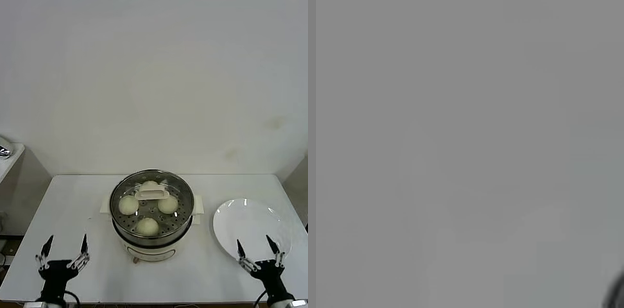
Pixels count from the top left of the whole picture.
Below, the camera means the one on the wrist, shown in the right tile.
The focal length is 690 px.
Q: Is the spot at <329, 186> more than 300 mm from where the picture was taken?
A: yes
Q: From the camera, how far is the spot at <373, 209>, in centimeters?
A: 57.6 cm
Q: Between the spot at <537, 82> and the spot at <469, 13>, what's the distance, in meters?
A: 0.078 m
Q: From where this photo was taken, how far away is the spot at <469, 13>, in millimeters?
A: 552 mm
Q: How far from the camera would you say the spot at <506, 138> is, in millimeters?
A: 568 mm
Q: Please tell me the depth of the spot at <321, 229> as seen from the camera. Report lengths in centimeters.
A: 57.8 cm
